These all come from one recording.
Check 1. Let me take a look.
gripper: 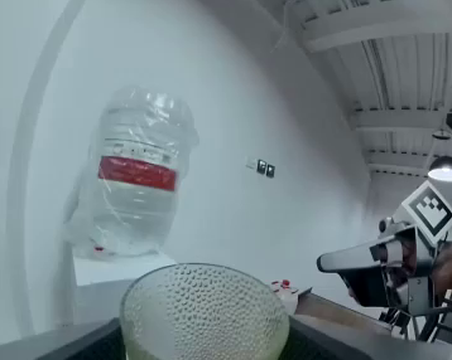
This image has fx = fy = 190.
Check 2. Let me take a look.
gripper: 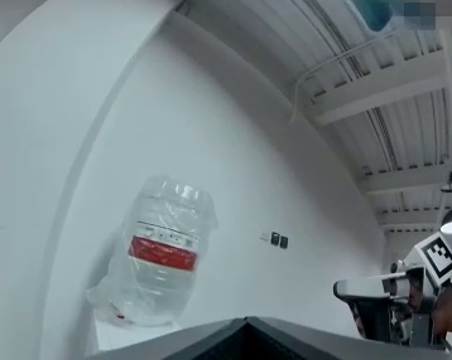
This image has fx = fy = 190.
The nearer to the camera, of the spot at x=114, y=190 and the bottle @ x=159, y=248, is the bottle @ x=159, y=248.
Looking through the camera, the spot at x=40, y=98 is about 47 cm away.
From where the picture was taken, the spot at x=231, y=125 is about 135 cm away.
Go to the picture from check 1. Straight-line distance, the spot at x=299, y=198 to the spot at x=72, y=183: 181 cm.
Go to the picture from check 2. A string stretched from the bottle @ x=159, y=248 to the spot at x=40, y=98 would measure 65 cm.
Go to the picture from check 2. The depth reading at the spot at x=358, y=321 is 23 cm.
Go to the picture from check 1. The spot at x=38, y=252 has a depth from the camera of 49 cm.
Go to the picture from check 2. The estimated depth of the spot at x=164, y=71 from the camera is 112 cm.
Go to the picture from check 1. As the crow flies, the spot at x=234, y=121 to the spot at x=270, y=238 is 96 cm.
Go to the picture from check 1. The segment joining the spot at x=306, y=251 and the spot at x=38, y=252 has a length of 234 cm.
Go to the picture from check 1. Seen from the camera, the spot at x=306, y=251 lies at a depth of 204 cm.
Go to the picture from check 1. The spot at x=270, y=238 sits 154 cm from the camera.
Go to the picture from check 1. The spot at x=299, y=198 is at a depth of 184 cm.
